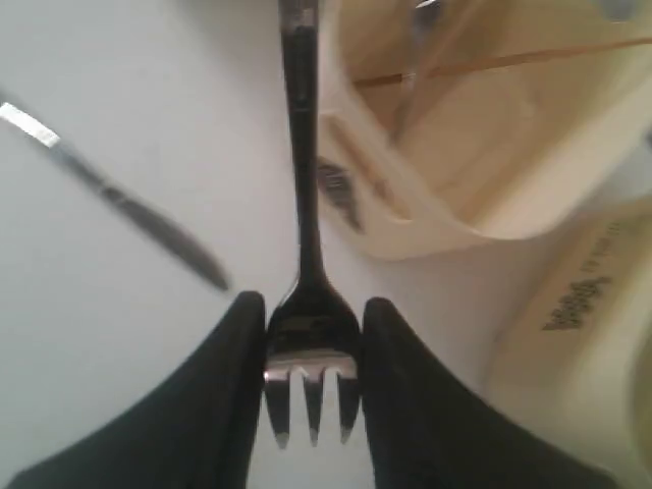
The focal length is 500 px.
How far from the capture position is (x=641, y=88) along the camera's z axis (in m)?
0.37

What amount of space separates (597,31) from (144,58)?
0.35 meters

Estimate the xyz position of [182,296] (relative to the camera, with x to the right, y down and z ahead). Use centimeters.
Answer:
(-10.0, 5.1, 35.6)

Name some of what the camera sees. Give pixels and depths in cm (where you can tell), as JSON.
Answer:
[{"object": "triangle bin", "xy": [489, 164], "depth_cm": 44.2}, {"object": "chopstick", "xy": [509, 59], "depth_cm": 46.0}, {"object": "steel fork", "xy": [304, 153]}]

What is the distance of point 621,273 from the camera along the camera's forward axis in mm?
374

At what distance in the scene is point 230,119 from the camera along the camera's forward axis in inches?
15.79

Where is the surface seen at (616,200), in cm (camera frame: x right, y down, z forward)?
(27.9, -2.4, 48.4)

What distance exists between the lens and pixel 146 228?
362 mm

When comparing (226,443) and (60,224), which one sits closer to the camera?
(226,443)

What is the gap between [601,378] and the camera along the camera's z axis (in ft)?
1.03

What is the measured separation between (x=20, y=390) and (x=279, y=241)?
0.632 ft

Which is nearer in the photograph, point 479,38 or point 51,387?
point 51,387

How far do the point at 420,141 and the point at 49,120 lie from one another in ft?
0.94

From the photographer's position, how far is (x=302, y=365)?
0.10 m

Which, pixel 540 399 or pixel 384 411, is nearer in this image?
pixel 384 411

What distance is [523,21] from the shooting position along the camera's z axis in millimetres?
435

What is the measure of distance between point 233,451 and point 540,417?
0.37m

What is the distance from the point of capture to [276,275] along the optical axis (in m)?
0.38
